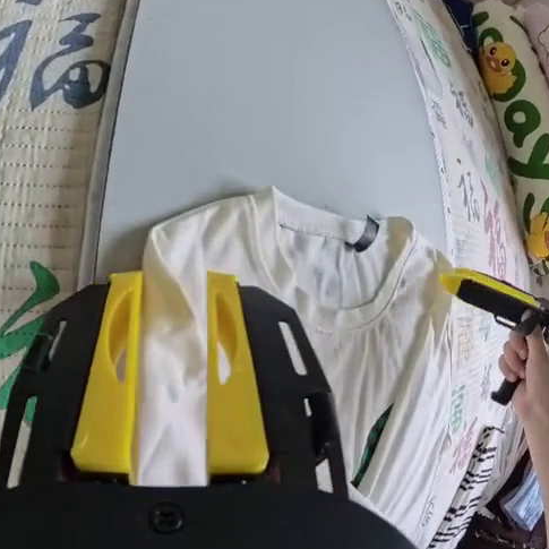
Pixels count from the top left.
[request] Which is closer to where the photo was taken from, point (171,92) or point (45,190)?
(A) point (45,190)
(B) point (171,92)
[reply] A
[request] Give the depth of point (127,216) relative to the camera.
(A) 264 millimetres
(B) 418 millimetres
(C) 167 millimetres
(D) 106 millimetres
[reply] C
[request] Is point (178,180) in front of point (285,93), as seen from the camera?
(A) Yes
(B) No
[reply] A
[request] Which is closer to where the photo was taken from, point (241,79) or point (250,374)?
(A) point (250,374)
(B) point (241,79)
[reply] A
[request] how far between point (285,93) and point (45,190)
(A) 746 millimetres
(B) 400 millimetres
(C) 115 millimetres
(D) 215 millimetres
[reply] D
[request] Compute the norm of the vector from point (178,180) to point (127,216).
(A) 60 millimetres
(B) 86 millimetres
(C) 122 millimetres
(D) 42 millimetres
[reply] D
